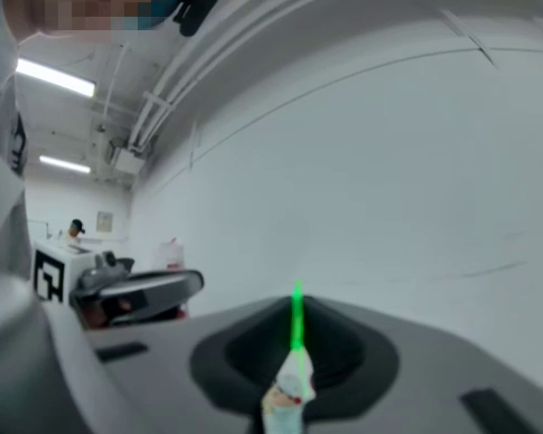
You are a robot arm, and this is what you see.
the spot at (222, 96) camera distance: 64.9 inches
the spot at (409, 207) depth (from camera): 20.6 inches
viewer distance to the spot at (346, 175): 27.5 inches
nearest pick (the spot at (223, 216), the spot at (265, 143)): the spot at (265, 143)
